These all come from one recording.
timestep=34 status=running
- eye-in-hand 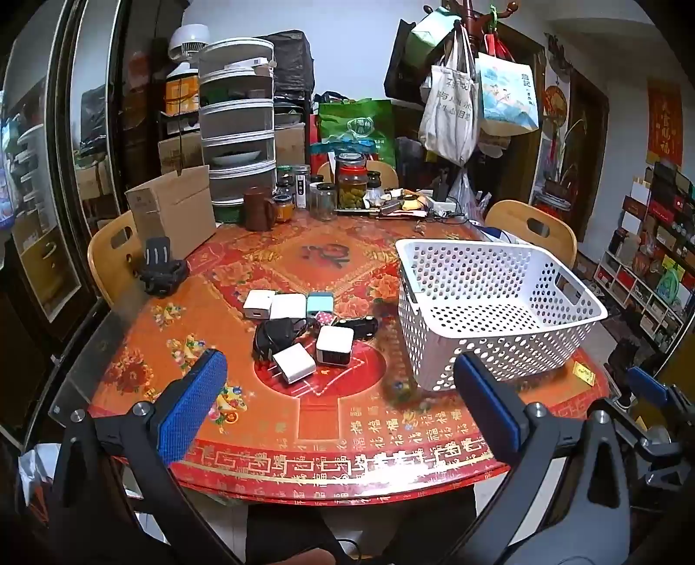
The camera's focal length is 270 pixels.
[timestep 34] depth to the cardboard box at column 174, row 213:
53.4 cm
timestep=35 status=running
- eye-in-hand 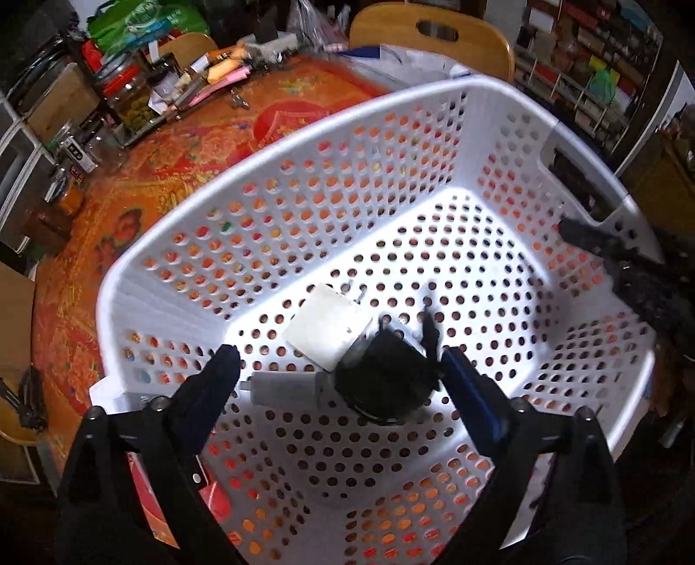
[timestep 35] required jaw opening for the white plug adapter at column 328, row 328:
4.5 cm
